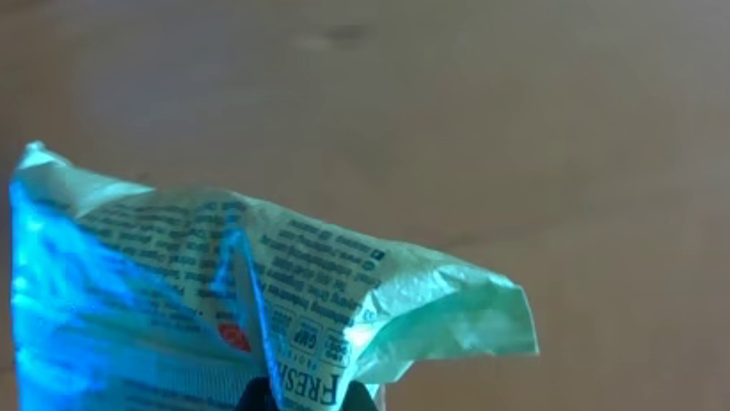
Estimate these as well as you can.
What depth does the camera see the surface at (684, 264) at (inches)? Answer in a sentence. The surface at (684, 264) has a depth from the camera of 10.4 inches.
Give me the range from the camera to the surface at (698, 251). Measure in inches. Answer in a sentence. The distance from the camera to the surface at (698, 251) is 10.4 inches.
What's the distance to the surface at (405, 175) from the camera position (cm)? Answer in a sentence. The distance between the lens and the surface at (405, 175) is 24.2 centimetres.
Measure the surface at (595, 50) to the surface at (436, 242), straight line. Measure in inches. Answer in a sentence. A straight line from the surface at (595, 50) to the surface at (436, 242) would be 3.9 inches long.
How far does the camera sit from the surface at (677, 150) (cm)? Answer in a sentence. In camera coordinates, the surface at (677, 150) has a depth of 24.0 centimetres.
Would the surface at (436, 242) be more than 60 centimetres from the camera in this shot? No
